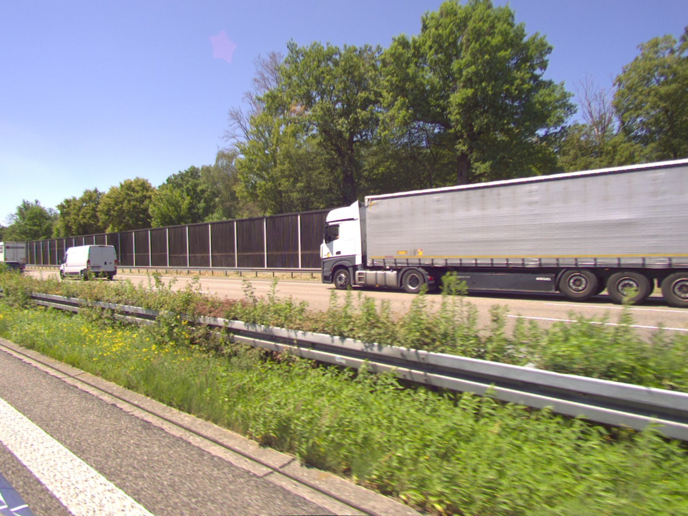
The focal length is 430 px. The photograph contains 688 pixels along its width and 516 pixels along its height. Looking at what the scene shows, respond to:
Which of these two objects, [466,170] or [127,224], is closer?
[466,170]

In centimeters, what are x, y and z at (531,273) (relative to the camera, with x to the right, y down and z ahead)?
(645, 53, 1509)

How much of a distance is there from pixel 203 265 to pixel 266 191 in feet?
37.3

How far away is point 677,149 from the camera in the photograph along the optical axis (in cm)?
3644

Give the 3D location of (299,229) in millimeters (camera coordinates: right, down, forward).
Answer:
(-3468, -2124, 32994)

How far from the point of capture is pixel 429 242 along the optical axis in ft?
54.8

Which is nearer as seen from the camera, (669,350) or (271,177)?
(669,350)

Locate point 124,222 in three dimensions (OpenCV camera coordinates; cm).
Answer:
(-2684, -419, 5129)

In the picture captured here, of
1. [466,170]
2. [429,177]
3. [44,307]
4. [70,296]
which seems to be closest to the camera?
[70,296]

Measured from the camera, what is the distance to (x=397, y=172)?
42766mm

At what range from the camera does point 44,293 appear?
33.6 feet

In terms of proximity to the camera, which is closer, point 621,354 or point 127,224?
point 621,354

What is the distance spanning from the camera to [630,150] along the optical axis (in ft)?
127

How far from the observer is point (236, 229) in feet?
124

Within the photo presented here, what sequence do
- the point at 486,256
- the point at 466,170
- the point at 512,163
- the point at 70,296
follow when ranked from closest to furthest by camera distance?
the point at 70,296
the point at 486,256
the point at 512,163
the point at 466,170

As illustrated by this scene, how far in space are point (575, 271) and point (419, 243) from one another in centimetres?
537

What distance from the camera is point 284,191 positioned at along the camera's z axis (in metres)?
35.4

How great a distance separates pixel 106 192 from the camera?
178ft

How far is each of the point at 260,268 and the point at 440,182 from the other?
18.8m

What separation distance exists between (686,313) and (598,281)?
248cm

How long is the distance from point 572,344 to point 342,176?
48155 millimetres

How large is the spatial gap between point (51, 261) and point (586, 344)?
83478 mm

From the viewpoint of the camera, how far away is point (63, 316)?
32.5 feet
